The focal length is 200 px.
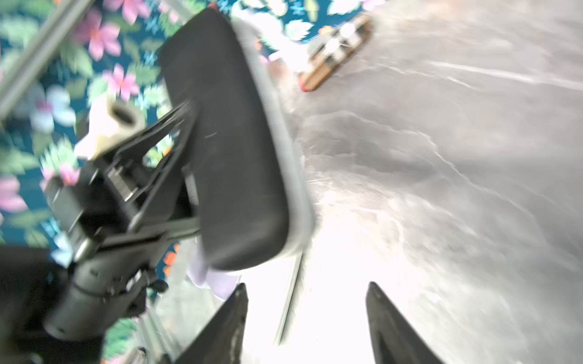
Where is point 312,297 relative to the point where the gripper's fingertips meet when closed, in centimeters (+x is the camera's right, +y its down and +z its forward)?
(1.5, 9.5, 16.9)

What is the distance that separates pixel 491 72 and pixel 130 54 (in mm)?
736

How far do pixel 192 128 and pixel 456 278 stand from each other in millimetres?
247

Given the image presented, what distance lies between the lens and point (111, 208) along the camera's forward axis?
13.4cm

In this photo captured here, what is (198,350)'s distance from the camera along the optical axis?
63 mm

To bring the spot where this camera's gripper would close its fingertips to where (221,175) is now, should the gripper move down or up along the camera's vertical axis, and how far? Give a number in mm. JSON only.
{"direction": "up", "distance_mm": 52}

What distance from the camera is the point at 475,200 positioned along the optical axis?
0.193 metres

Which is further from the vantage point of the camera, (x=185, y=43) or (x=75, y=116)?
(x=75, y=116)

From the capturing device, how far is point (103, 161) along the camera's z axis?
0.460ft

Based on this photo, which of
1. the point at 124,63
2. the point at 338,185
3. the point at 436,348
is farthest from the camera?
the point at 124,63

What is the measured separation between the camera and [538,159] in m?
0.175

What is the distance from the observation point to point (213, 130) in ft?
0.429

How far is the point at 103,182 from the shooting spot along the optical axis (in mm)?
140

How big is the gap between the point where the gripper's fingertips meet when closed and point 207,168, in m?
0.088

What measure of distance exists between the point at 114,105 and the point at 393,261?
12.10 inches

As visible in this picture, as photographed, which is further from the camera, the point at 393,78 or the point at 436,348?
the point at 393,78

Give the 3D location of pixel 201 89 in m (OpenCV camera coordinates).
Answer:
(-0.069, -0.056, 0.141)

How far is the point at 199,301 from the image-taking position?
0.425 meters

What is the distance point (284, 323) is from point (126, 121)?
28.6cm

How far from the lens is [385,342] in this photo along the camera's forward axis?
0.067m

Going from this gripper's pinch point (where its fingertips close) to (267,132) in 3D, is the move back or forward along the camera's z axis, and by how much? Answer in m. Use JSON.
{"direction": "forward", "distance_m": 0.020}

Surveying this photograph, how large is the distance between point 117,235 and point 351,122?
302 millimetres

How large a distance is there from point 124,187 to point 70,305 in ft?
0.324

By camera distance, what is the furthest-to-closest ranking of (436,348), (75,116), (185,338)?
1. (75,116)
2. (185,338)
3. (436,348)

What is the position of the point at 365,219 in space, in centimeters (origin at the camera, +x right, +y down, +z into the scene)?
(8.1, 4.9, 25.5)

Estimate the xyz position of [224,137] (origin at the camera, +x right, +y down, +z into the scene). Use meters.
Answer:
(-0.047, -0.023, 0.125)

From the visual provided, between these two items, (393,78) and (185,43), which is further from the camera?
(393,78)
